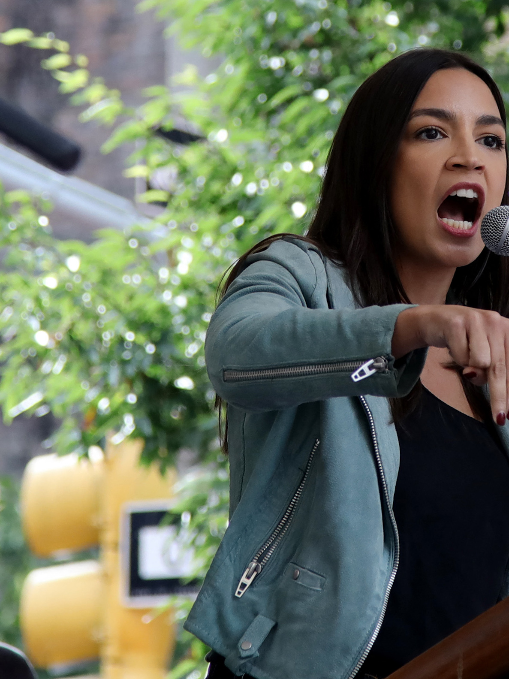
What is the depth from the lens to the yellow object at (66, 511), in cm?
1535.1
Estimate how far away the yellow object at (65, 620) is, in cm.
1532.4
